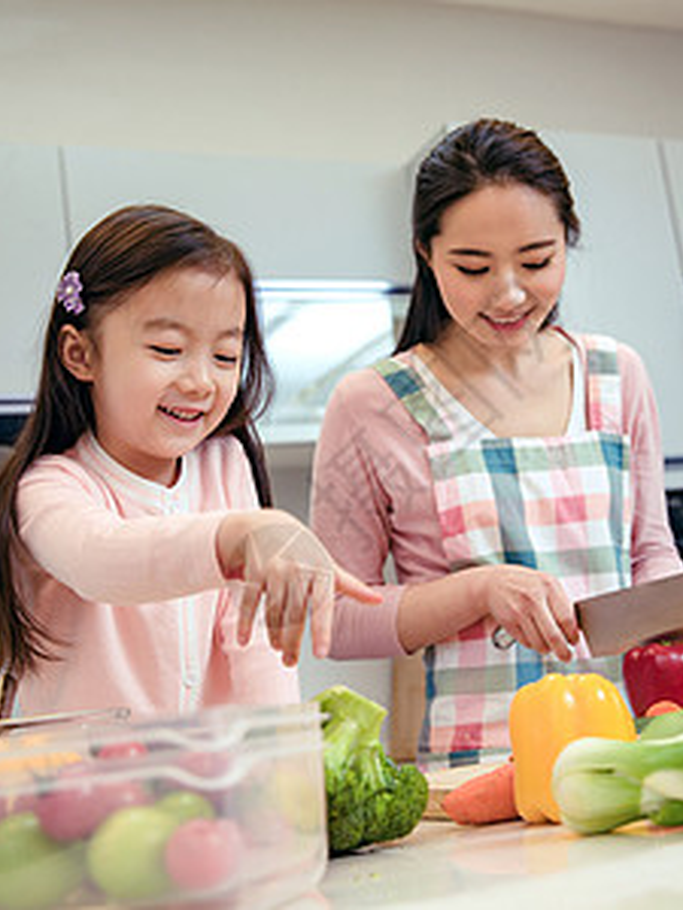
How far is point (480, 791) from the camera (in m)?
0.761
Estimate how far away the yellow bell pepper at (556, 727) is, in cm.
74.0
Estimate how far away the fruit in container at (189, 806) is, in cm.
45.5
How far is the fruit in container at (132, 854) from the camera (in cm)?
44.8
